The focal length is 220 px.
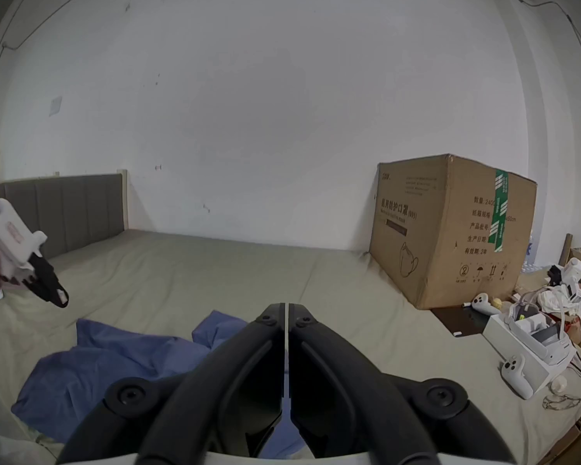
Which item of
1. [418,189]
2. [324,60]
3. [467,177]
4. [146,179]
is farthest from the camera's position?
[146,179]

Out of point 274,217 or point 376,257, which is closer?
point 376,257

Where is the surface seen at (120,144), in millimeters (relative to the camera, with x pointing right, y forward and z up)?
(-1123, 1086, 553)

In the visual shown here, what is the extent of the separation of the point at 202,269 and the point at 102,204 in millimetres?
786

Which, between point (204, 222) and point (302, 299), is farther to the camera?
point (204, 222)

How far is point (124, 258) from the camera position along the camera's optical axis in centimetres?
76.5

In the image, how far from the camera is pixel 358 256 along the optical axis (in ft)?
3.63

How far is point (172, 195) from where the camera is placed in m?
1.17

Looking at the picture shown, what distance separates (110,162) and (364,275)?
65.72 inches

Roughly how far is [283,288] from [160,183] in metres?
0.99

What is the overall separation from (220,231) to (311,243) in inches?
20.30

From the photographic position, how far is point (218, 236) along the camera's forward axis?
1221 mm

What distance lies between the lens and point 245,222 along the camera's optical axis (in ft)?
3.92

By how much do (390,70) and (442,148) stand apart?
0.55 m

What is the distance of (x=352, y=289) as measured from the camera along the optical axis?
0.75 metres

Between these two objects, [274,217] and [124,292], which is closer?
[124,292]

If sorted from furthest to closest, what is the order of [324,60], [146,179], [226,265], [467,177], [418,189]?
[146,179] > [324,60] > [226,265] > [418,189] > [467,177]

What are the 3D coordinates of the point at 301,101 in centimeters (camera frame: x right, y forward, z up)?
(6.0, 102.4, 68.4)

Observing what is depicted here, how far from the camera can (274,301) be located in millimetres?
640

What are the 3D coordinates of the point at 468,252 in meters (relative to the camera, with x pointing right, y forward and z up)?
(0.577, 0.568, -0.078)

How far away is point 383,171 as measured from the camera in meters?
1.05

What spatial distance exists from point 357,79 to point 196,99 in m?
0.91

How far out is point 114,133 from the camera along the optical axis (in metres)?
1.06
